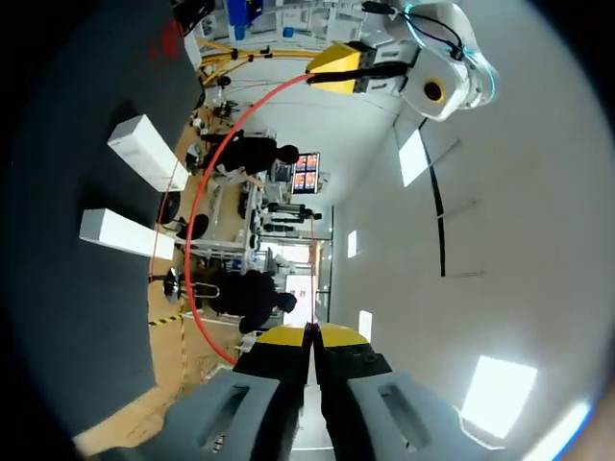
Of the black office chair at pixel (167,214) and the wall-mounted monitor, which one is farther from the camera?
the wall-mounted monitor
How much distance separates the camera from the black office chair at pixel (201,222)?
1.161 metres
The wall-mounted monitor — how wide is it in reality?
0.327 metres
